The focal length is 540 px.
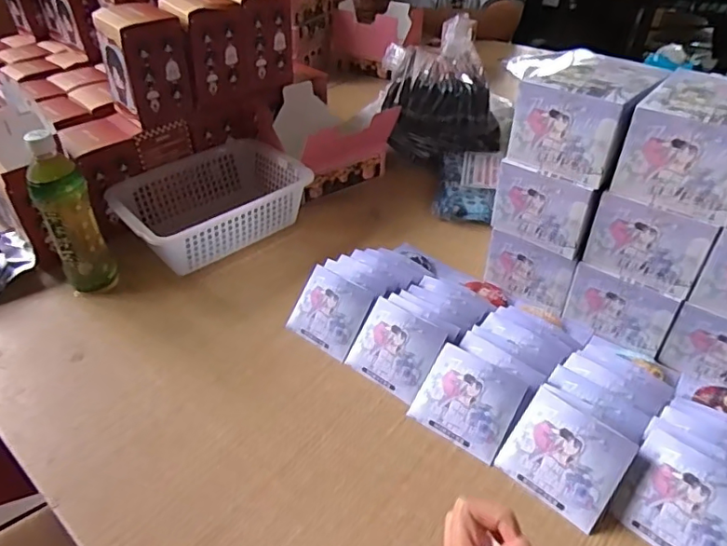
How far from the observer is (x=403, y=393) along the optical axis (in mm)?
580

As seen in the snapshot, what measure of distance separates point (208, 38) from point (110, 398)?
0.501m

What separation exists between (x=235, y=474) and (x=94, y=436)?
0.523ft

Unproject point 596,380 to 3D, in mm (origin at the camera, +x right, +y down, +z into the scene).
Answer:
(224, 104, 544)

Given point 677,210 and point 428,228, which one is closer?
point 677,210

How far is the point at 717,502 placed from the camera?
452mm

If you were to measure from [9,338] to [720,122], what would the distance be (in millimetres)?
795

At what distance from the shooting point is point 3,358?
2.058 feet

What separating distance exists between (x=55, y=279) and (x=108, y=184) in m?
0.156

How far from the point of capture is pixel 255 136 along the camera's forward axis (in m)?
0.879

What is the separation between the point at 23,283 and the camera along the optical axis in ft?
2.361

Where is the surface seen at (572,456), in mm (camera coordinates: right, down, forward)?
(181, 159, 487)

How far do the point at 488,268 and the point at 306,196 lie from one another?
0.314 meters

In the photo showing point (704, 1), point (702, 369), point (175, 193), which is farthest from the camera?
point (704, 1)

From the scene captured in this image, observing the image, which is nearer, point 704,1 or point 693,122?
point 693,122

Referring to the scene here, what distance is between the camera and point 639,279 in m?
0.588

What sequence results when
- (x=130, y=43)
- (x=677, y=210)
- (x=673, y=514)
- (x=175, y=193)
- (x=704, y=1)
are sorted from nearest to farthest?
(x=673, y=514) → (x=677, y=210) → (x=130, y=43) → (x=175, y=193) → (x=704, y=1)

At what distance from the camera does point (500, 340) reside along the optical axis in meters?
0.590

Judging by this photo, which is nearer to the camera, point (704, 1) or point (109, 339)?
point (109, 339)

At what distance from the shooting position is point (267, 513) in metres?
0.484

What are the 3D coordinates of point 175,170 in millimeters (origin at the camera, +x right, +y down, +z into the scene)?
(-288, -158, 813)

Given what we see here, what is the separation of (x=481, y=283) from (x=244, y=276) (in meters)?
0.315

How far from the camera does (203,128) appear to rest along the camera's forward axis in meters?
0.821
